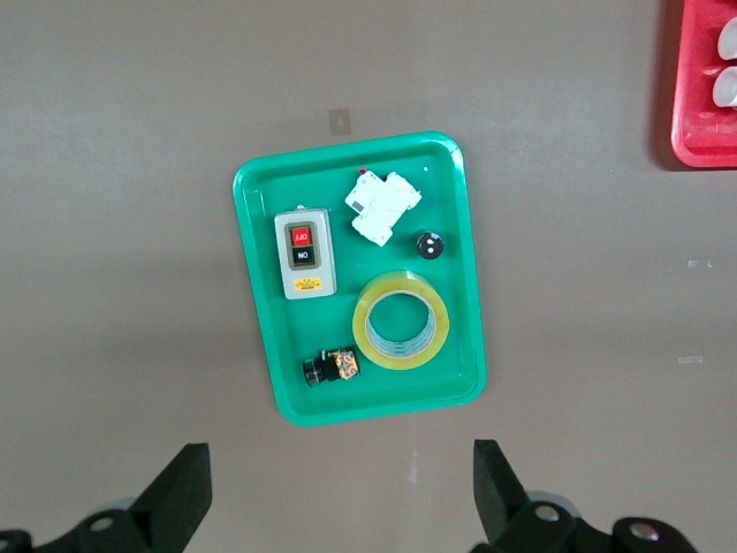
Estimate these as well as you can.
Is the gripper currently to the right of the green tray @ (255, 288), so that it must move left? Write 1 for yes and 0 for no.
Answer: 1
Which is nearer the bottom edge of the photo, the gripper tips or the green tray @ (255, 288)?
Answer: the gripper tips
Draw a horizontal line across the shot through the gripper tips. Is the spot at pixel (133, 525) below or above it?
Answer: below
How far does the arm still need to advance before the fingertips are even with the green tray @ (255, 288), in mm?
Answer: 365 mm
